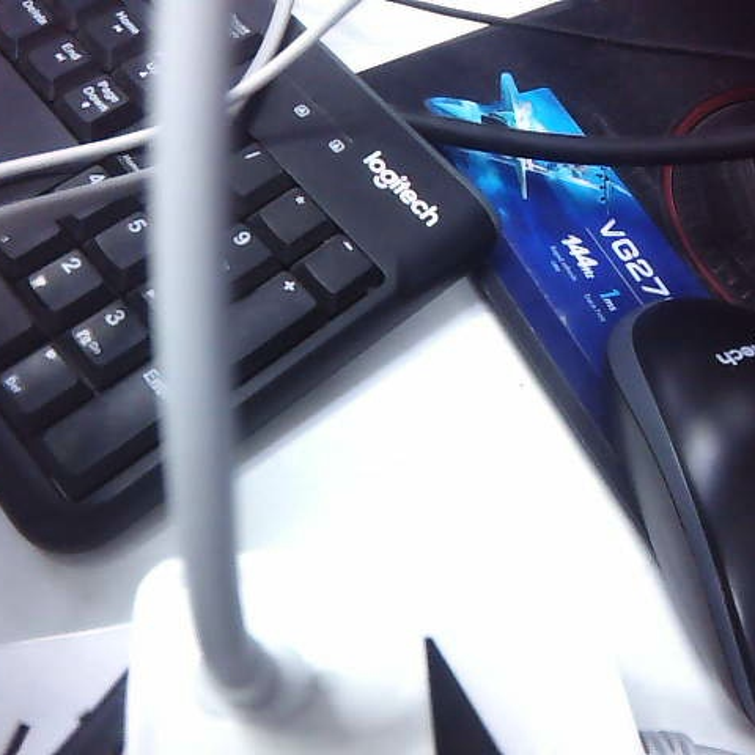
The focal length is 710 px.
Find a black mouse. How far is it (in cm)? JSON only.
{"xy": [738, 416], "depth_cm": 17.1}
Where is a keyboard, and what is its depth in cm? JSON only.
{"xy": [21, 338], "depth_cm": 17.3}
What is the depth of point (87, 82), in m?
0.204
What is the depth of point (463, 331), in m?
0.215
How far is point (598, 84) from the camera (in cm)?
26.2
